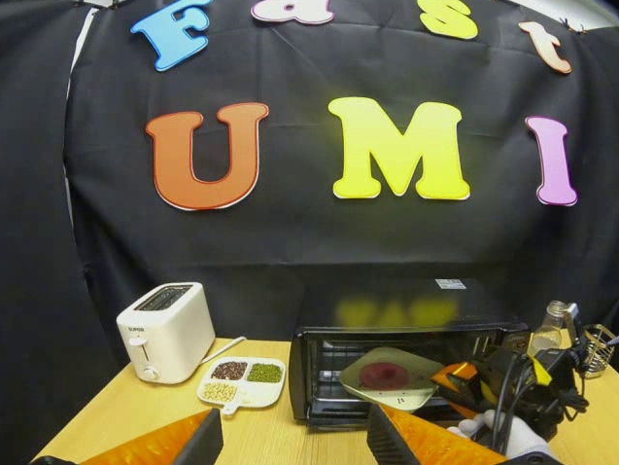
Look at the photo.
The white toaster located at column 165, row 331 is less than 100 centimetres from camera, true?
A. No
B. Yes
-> B.
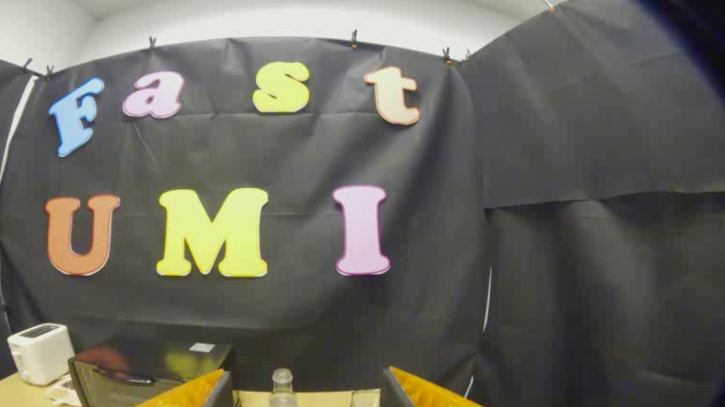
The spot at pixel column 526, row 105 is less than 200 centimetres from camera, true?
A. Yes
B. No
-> A.
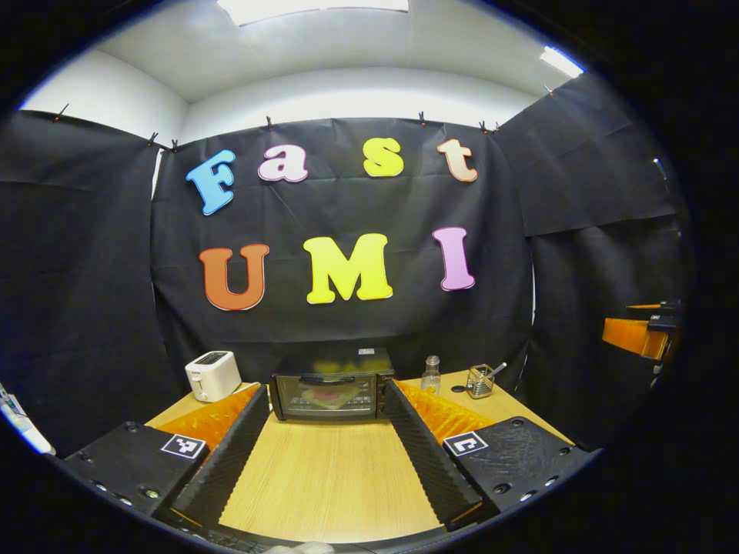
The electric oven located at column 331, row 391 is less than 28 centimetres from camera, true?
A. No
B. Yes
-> A.
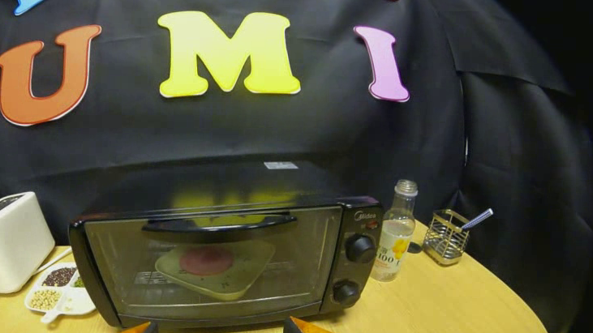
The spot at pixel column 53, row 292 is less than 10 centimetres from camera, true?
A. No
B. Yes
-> A.
